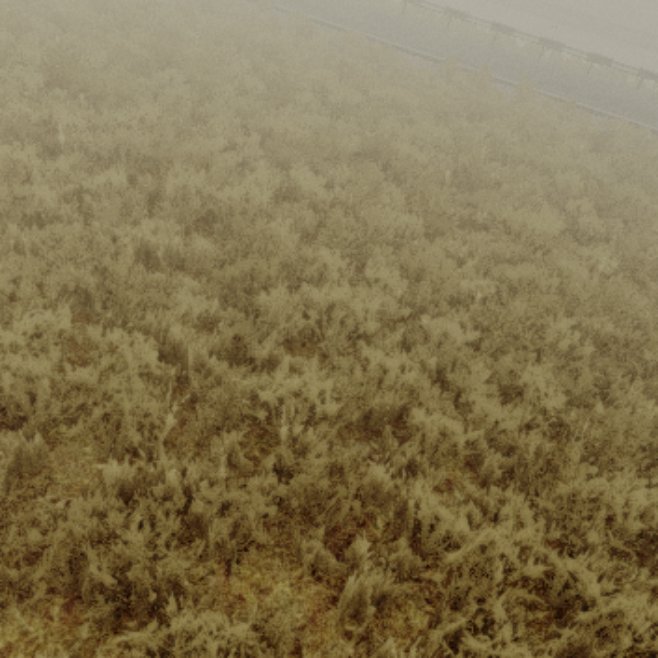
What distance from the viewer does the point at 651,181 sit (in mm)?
11768

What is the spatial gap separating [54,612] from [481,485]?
10.3 ft

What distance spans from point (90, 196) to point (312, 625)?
16.9 feet

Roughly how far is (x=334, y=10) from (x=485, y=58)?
557 cm

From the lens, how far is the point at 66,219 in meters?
6.18

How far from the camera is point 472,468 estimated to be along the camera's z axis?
16.2ft

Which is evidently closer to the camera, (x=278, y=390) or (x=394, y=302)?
(x=278, y=390)

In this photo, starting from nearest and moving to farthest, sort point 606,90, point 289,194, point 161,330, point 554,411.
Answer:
1. point 161,330
2. point 554,411
3. point 289,194
4. point 606,90

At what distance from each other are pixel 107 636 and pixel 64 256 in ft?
11.0

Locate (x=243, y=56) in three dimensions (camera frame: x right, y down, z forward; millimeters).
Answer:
(-1819, -5796, 12722)

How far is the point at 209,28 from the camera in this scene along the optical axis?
46.4ft

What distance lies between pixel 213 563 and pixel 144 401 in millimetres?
1108

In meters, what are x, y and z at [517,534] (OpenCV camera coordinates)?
(1.16, 1.26, 3.66)

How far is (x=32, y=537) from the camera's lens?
9.98 ft

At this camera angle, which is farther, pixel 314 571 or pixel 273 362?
pixel 273 362

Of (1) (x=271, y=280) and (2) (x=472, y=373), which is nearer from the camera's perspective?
(2) (x=472, y=373)

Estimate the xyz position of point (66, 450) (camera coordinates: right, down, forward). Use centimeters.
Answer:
(-182, 84, 415)

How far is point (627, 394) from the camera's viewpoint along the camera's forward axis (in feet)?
19.5

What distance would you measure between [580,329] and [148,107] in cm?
628

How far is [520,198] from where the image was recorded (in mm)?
9316

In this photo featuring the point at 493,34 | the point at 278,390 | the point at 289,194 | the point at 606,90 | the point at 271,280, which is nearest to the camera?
the point at 278,390

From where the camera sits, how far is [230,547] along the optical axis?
12.2 ft

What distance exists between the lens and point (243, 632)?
2.88 meters
